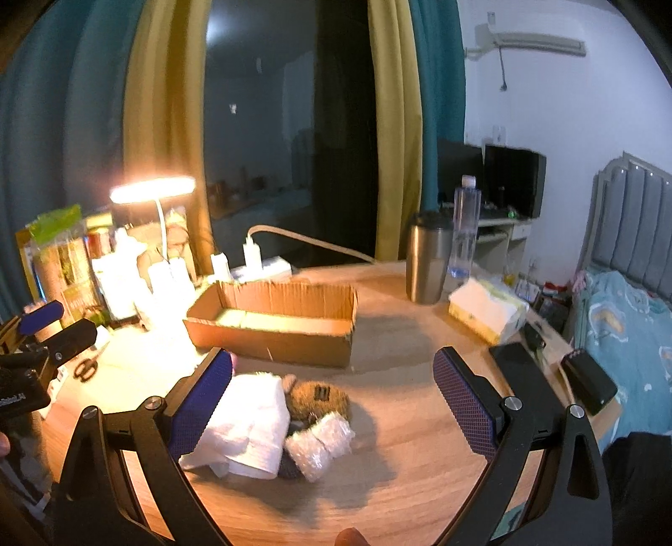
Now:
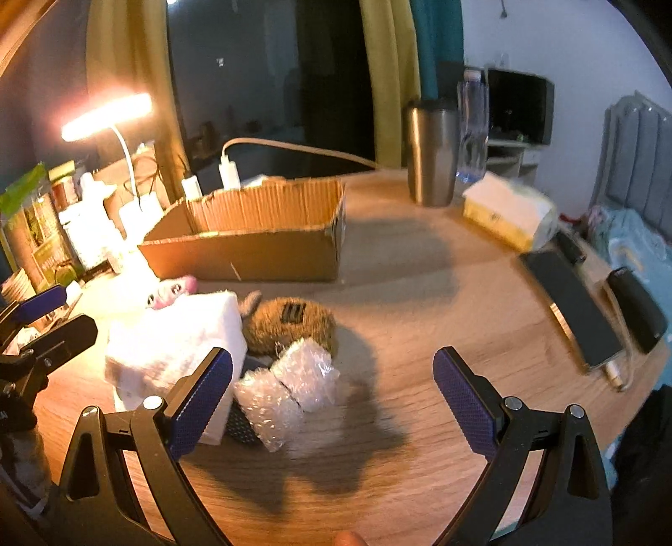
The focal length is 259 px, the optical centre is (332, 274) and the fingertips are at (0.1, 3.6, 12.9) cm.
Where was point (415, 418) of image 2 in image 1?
[402, 462]
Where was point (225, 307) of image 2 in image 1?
[276, 389]
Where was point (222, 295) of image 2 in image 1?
[270, 379]
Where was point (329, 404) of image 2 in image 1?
[349, 452]
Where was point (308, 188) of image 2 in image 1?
[327, 290]
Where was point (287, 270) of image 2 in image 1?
[312, 358]
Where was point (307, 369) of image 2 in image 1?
[336, 431]
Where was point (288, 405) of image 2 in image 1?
[323, 453]
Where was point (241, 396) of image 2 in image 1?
[291, 447]
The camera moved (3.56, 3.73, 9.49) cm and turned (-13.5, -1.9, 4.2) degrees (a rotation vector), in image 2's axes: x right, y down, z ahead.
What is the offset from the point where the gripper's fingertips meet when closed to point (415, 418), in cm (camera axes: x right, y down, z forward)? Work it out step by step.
In image 1: (402, 462)
Lens distortion: too large to triangulate
Depth: about 14.8 cm
Right of the camera: about 5.6 cm
Down from the camera: about 9.6 cm
Offset = (right, down, depth) - fingertips = (5.6, 9.6, 14.8) - (0.1, 3.6, 12.9) = (5.5, 6.0, 1.9) cm
Is that point where the fingertips would close? no
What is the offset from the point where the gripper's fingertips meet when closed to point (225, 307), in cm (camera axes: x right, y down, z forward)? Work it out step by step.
In image 1: (276, 389)
Lens distortion: small
Without the rotation = (276, 389) rotated by (13.5, 1.9, -4.2) degrees = (294, 324)
Disparity in x = 294 - 225 = 69 px
Pixels from centre = 294 - 332 = -38 px
Depth = (focal length * move right - pixels from centre * move ahead) / disparity = (259 * 3.56 - (-38) * 9.49) / 69 = (922.04 - (-360.62)) / 69 = 1282.66 / 69 = 18.6 cm
Right of the camera: about -8.2 cm
Down from the camera: about 2.5 cm
Offset = (right, down, depth) - fingertips = (-8.2, 2.5, 18.6) - (0.1, 3.6, 12.9) = (-8.3, -1.1, 5.7) cm
Is that point where the fingertips would close? no
